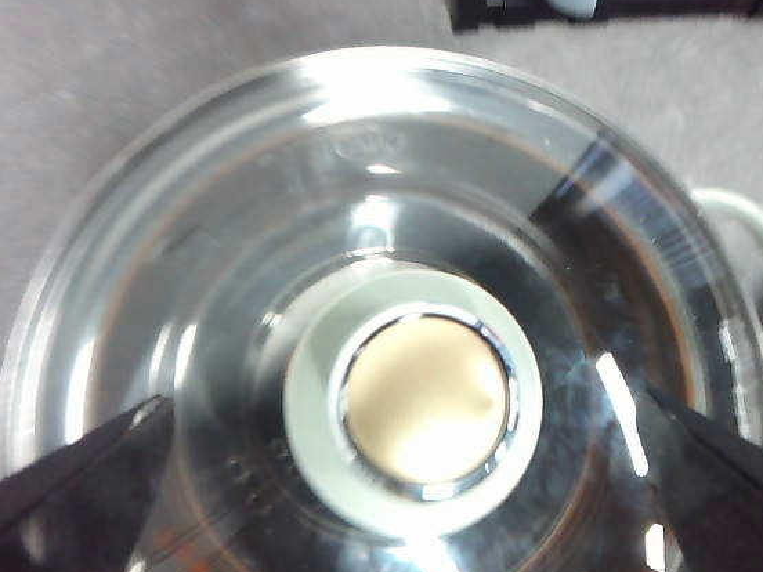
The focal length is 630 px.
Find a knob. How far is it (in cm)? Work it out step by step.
Location: (418, 395)
Endpoints: (426, 315), (426, 485)
Size in pixels = 485 − 315 = 170 px
Physical size ≈ 3.9 cm
Distance = focal length × physical size ÷ size in pixels = 630 × 3.9 ÷ 170 = 14.5 cm
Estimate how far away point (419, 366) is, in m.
0.149
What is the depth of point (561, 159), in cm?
23.6
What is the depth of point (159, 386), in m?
0.236
